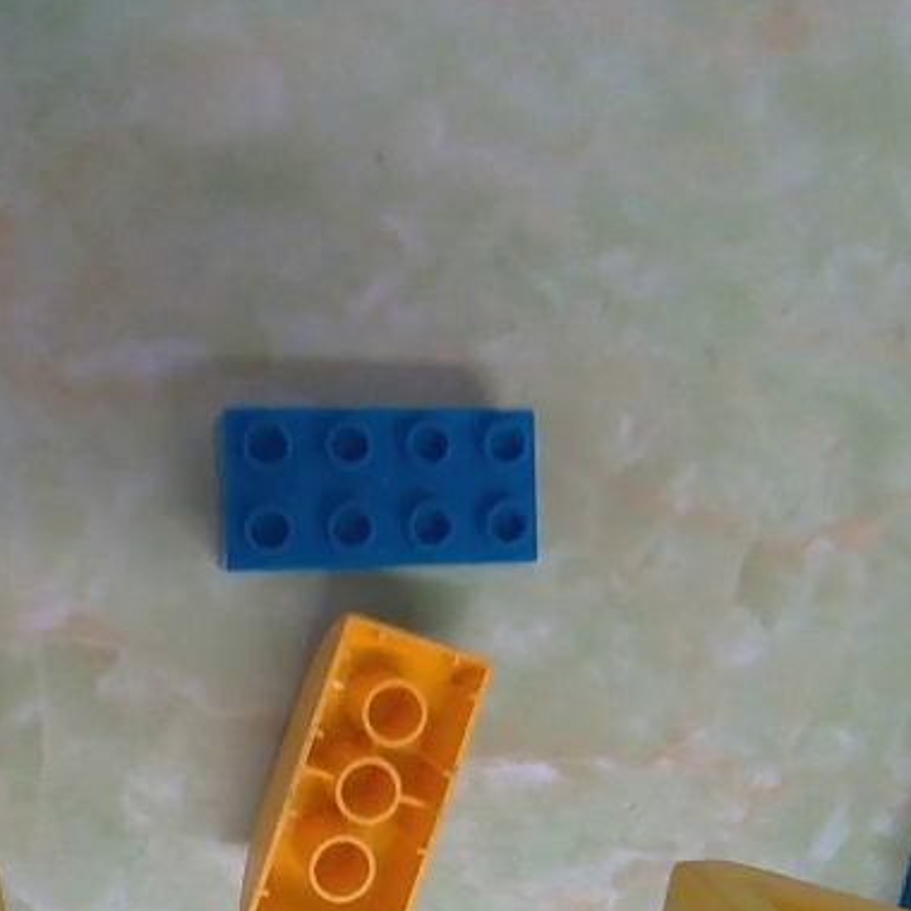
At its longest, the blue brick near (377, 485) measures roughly 6.5 centimetres.
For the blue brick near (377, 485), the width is 3.2 centimetres.
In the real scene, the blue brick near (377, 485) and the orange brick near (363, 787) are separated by 6.1 centimetres, point to point.
